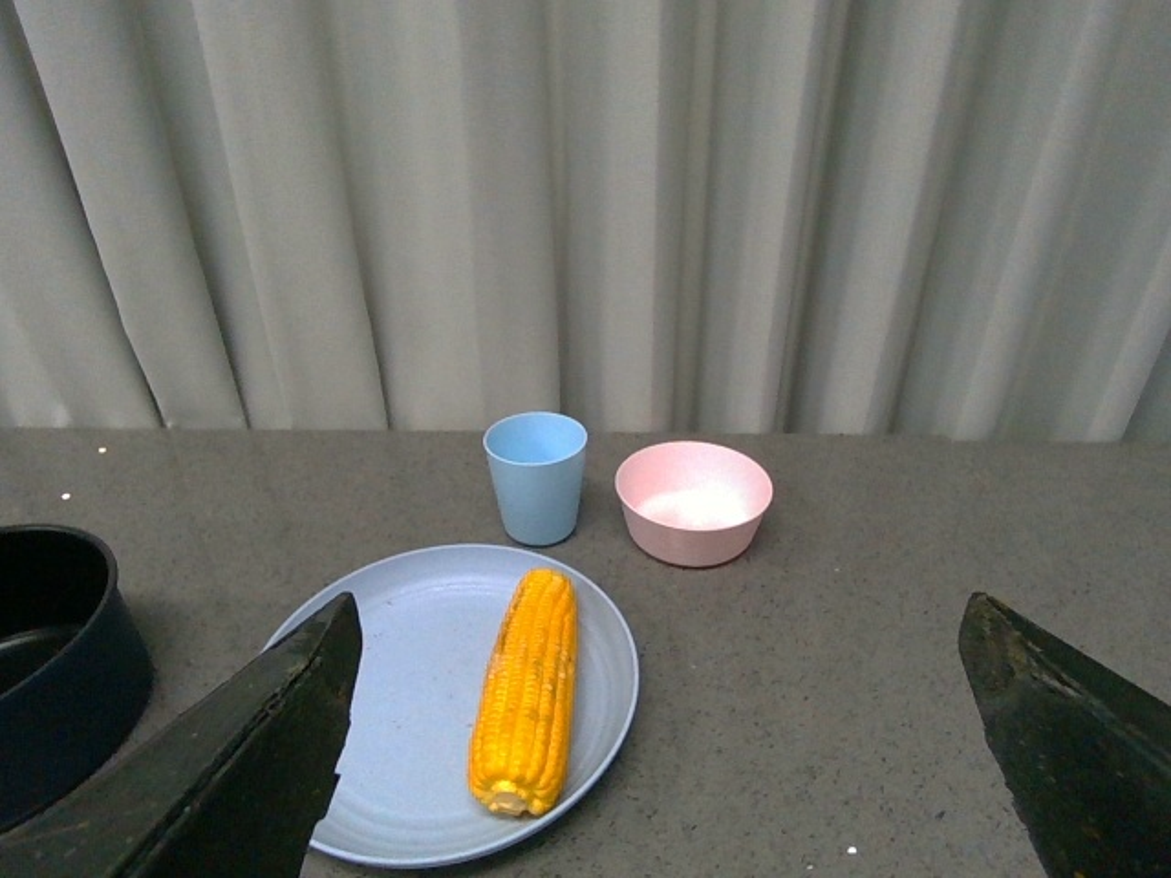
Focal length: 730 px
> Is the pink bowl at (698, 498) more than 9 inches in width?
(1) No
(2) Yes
(1) No
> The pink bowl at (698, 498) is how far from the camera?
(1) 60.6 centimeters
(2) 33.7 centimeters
(1) 60.6 centimeters
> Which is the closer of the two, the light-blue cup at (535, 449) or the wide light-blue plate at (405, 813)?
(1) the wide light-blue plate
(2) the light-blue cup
(1) the wide light-blue plate
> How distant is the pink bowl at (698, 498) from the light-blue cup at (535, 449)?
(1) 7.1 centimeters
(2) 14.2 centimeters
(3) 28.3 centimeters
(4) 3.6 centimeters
(2) 14.2 centimeters
